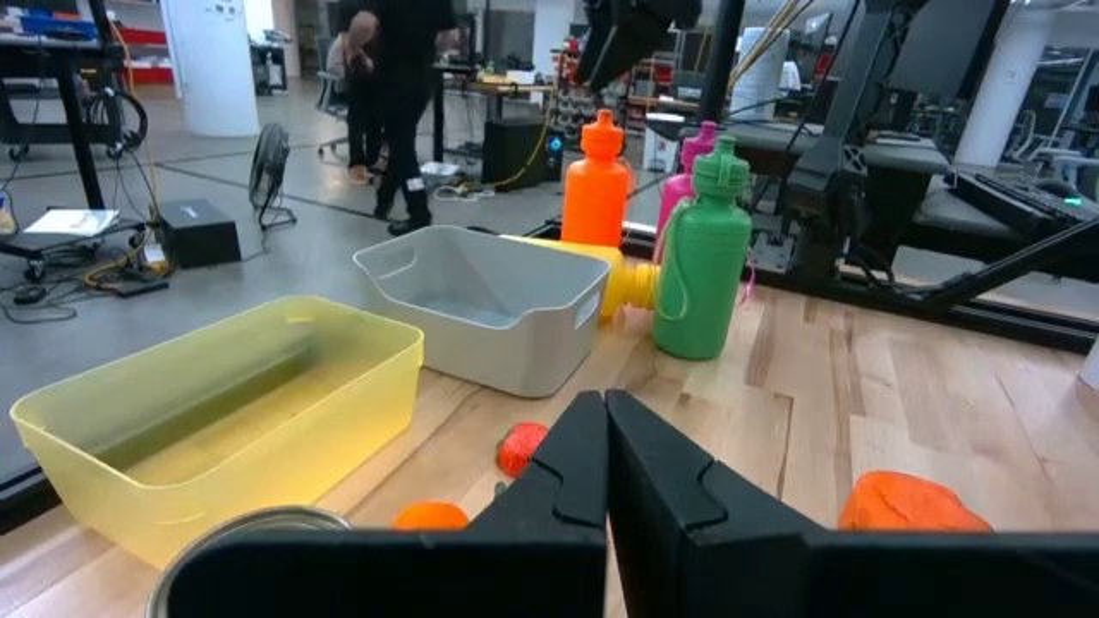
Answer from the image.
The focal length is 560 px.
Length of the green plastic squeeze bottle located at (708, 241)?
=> roughly 19.7cm
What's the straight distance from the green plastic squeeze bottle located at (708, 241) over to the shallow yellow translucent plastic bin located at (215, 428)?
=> roughly 39.2cm
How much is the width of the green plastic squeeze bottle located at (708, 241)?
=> roughly 6.9cm
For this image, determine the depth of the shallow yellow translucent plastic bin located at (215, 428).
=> roughly 36.2cm
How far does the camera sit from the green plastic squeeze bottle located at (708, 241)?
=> roughly 46.9cm
